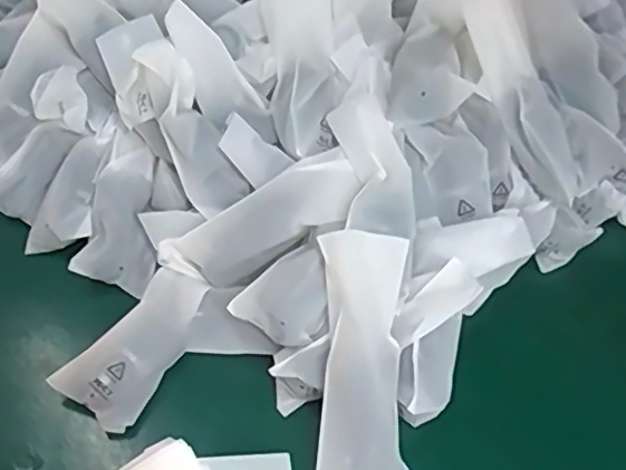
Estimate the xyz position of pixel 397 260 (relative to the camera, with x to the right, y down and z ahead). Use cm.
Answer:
(5.1, 1.6, 41.5)

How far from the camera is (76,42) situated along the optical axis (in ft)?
1.599

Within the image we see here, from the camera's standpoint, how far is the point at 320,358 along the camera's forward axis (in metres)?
0.418

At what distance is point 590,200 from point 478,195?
0.093m

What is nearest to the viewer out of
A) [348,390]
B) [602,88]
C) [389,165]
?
[348,390]

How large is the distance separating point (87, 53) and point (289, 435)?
1.045 feet

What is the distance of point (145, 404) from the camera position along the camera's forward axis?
420mm

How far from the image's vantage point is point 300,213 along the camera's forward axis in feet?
1.438

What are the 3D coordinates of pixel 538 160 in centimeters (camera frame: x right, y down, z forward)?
(15.6, -5.2, 48.8)

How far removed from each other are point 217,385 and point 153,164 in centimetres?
17.6

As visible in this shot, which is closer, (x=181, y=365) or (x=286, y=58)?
(x=181, y=365)

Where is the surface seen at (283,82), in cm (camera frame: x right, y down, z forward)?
(-2.2, -11.2, 49.3)

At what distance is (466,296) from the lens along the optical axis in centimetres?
42.9

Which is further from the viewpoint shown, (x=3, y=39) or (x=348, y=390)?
(x=3, y=39)

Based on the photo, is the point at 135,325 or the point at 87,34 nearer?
the point at 135,325

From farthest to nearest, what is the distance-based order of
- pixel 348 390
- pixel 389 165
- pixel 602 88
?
pixel 602 88 > pixel 389 165 > pixel 348 390

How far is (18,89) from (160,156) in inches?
4.55

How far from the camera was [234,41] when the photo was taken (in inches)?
19.83

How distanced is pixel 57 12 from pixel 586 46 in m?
0.400

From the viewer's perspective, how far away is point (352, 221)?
1.424ft

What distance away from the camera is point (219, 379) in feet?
1.427

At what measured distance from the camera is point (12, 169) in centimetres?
47.5

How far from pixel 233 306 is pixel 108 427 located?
0.109 metres
